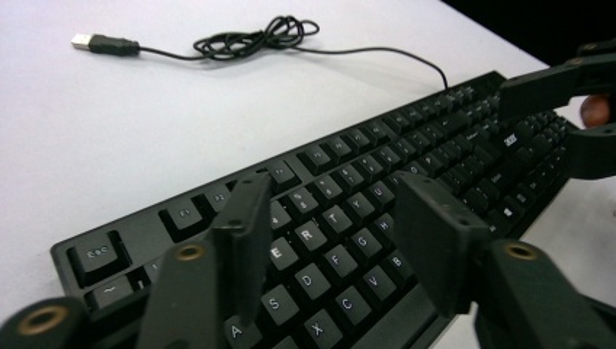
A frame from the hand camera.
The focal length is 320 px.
Operator: Checking: how far is the point at <285, 55> from the point at <480, 256> in millimeters? Leave out the unit.
Robot: 276
Operator: Judging from the image, how far is the point at <221, 192> from the point at <132, 149> in millimeters? Leave out the unit.
Robot: 70
Operator: i need the depth for the point at <166, 63>
(Unit: millimeters) Leave out the unit.
Robot: 252
Operator: What distance separates the point at <285, 55> from the camera in millimeters? Leave out the unit.
Robot: 303
Operator: Measure how much further back the point at <221, 192> is relative to the point at <480, 256>. (Unit: millimeters) Leave out the unit.
Robot: 95
